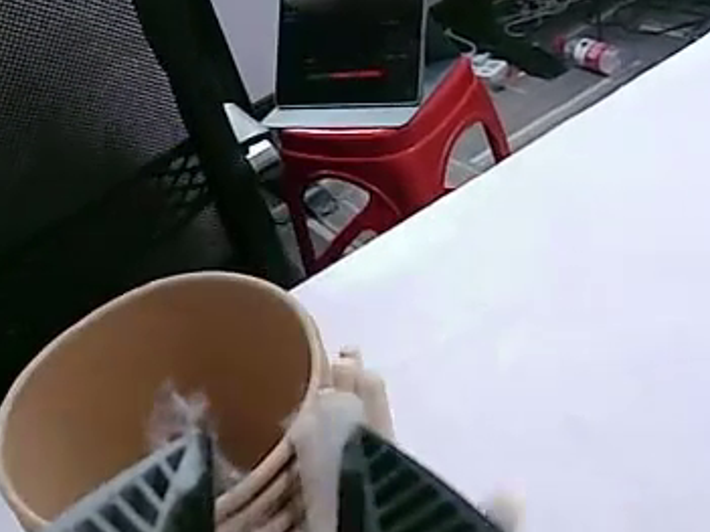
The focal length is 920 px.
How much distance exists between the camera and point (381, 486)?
0.120 metres

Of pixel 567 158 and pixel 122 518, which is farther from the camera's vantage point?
pixel 567 158

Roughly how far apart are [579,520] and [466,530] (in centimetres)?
23.0

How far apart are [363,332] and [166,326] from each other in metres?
0.198

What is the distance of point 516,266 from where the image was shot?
41.9 centimetres

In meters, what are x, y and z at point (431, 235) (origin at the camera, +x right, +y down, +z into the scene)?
(0.036, -0.014, 0.447)

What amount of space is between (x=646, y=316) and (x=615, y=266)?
3.1 centimetres

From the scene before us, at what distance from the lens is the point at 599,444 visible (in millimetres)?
346

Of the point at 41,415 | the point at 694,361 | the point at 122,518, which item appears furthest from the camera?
the point at 694,361

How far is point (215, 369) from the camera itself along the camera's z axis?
0.725 ft

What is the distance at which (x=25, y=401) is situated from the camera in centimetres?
20.5

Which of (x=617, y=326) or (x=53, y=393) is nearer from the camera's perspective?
(x=53, y=393)

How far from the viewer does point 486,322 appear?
40.0 cm

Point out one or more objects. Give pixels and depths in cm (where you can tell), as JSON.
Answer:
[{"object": "cup", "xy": [148, 389], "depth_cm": 22.6}, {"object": "red stool", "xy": [401, 140]}]

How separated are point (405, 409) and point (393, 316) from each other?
5.2 cm

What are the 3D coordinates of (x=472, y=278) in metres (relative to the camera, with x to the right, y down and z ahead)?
(0.052, 0.005, 0.421)

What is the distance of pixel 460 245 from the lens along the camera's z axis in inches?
17.25

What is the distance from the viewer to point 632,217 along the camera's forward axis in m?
0.427
